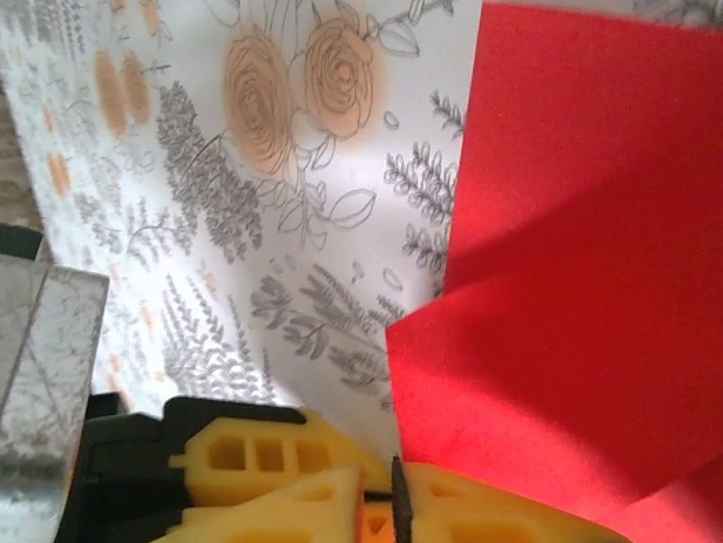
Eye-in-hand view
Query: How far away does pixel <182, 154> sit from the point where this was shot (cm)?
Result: 21.3
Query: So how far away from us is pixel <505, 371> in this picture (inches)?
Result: 4.0
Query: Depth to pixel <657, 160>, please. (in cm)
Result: 7.2
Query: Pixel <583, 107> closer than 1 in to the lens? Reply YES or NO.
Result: NO
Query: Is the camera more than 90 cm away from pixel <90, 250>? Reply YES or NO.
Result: NO
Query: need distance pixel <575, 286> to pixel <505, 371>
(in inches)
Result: 0.9
